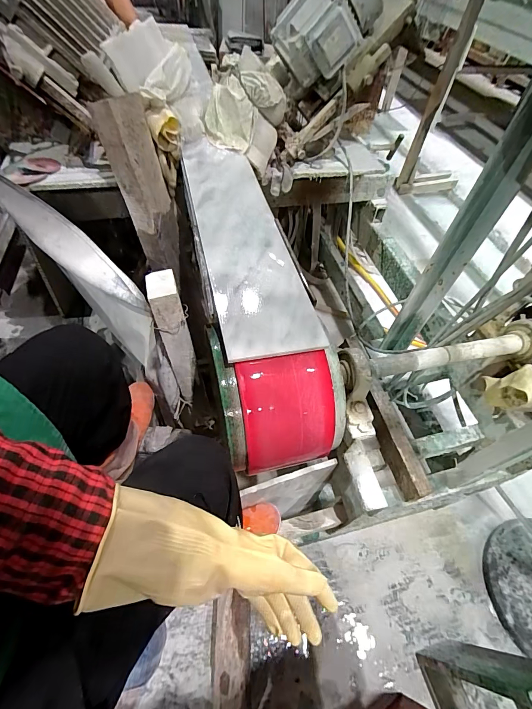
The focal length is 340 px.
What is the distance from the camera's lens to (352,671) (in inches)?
33.31

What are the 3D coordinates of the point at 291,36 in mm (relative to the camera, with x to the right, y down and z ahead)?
(55, -663, 720)

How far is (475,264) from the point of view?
1.955 meters

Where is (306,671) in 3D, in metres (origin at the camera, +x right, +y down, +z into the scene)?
(0.106, 0.818, 0.843)

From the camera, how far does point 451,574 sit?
3.209 ft

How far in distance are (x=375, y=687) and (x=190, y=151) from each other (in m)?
1.390

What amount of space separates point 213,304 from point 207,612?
2.868 feet

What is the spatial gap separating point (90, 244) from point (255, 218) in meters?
0.363

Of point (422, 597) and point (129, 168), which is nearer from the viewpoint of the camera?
point (129, 168)

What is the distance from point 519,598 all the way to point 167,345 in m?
1.178

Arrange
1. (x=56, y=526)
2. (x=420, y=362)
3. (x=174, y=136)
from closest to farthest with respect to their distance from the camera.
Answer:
(x=56, y=526) < (x=420, y=362) < (x=174, y=136)

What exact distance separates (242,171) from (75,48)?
1.196ft

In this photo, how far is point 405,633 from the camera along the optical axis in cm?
89.4

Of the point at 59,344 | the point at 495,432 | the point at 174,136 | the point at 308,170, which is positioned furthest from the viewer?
the point at 308,170

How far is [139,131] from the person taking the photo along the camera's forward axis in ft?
2.301

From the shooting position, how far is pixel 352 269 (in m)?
1.668

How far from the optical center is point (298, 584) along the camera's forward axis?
0.327 metres

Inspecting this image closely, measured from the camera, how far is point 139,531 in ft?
0.913

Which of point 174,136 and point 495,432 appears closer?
point 174,136

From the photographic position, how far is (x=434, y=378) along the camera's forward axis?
0.984 metres

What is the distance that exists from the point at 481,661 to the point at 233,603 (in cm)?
60.6

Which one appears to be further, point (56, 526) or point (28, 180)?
point (28, 180)

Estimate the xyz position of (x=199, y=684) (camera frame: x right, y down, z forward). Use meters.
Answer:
(-0.160, 0.811, 0.803)
